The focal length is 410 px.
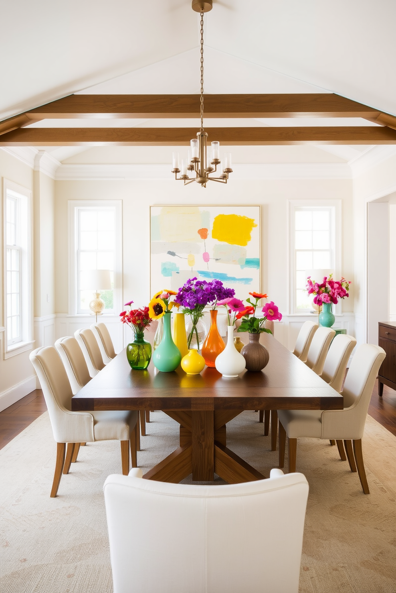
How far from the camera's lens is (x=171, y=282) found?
5.71 meters

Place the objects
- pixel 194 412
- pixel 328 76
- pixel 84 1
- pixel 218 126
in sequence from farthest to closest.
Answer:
pixel 218 126, pixel 328 76, pixel 84 1, pixel 194 412

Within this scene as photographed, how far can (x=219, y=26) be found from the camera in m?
3.55

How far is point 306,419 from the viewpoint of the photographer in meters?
2.39

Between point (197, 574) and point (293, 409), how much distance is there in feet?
3.45

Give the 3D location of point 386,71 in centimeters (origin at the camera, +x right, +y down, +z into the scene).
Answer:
(148, -177, 322)

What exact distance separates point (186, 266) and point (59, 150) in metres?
2.23

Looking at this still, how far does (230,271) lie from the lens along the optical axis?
18.7 ft

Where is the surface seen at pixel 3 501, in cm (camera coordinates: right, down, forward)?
(-114, 120, 240)

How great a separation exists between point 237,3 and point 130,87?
162 cm

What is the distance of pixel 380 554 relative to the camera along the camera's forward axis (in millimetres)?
1901

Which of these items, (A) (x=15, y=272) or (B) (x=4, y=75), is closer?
(B) (x=4, y=75)

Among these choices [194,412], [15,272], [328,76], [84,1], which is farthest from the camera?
[15,272]

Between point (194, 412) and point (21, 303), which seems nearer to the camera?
point (194, 412)

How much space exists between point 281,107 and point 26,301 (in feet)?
11.7

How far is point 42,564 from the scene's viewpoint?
185 centimetres

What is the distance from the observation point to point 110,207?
18.9ft

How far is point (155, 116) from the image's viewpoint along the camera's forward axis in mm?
3803

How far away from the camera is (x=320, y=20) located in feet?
9.60

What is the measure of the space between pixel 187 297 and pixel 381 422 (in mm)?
2579

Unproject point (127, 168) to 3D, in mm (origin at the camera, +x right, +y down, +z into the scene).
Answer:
(-974, -1784, 5711)

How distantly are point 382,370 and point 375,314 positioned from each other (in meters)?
1.07

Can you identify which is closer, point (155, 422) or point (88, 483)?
point (88, 483)
